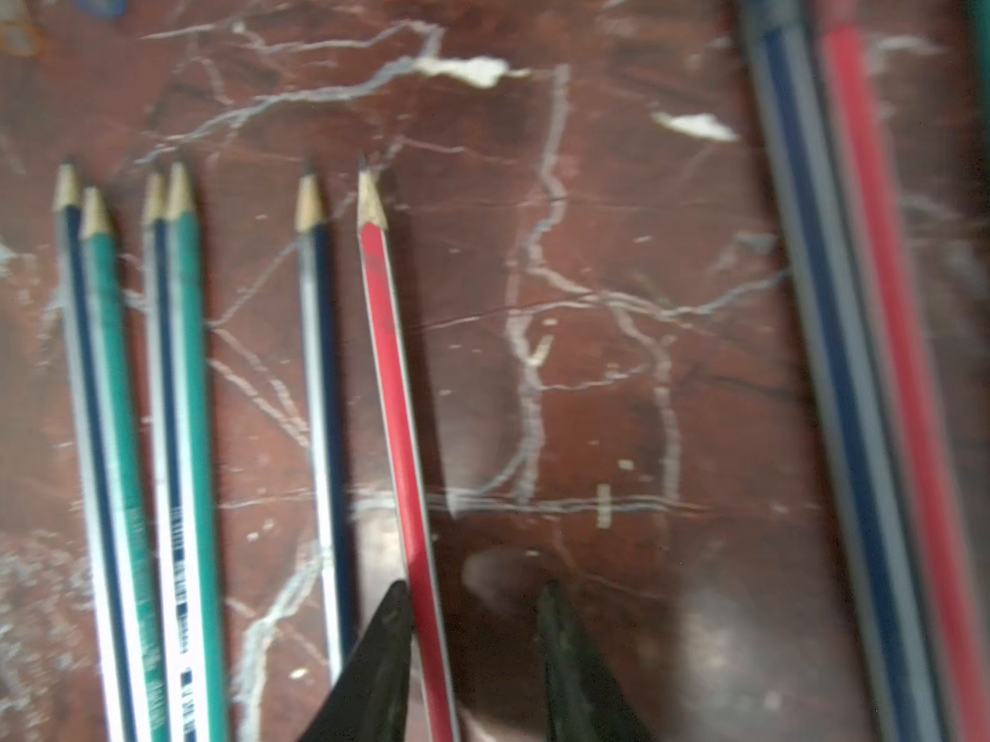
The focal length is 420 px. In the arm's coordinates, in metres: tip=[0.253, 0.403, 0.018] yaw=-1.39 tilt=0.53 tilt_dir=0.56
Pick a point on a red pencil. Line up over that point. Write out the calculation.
Red pencil: pixel (395, 399)
Spot straight below the gripper: (479, 591)
Gap right in the image ≈ -0.020 m
Gap up in the image ≈ 0.043 m
Image right, in the arm's axes = (cos(yaw), sin(yaw)) = (cos(-1.39), sin(-1.39)) = (0.180, -0.984)
Image up, in the arm's axes = (-sin(yaw), cos(yaw)) = (0.984, 0.180)
Move = gap right · image right + gap up · image up = -0.020 · (0.180, -0.984) + 0.043 · (0.984, 0.180) = (0.039, 0.027) m
New position = tip + move = (0.253, 0.403) + (0.039, 0.027) = (0.292, 0.430) m
Distance to move = √(0.039² + 0.027²) = 0.047 m
Lined up to begin with (within 0.02 m)? 0.047 ≥ 0.02, so no
